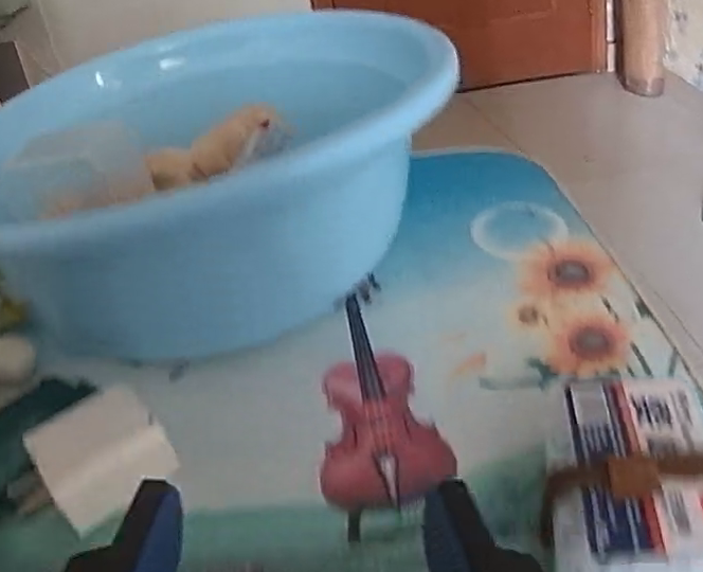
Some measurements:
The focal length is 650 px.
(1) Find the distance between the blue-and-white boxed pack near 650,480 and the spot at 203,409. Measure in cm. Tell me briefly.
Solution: 16.5 centimetres
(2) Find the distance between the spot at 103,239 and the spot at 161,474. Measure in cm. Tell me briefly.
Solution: 8.5 centimetres
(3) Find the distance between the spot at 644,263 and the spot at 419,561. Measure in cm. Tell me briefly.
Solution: 111.7 centimetres
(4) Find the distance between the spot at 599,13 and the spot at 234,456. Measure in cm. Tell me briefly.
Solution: 196.0 centimetres
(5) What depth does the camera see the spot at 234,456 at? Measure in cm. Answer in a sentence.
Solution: The camera is 22.4 centimetres from the spot at 234,456.
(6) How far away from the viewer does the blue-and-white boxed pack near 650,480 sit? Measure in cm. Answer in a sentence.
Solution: The camera is 15.4 centimetres from the blue-and-white boxed pack near 650,480.
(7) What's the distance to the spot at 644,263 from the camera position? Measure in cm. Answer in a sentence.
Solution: Its depth is about 115.1 centimetres.
